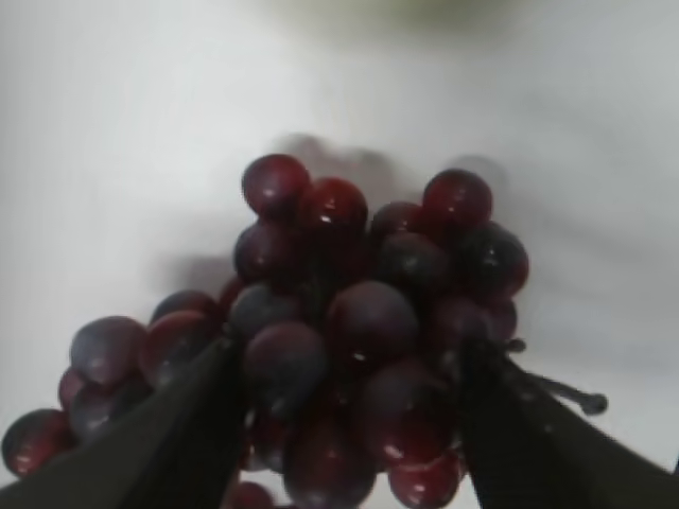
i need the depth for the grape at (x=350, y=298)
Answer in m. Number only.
0.114
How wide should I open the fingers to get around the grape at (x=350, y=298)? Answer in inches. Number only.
0.8
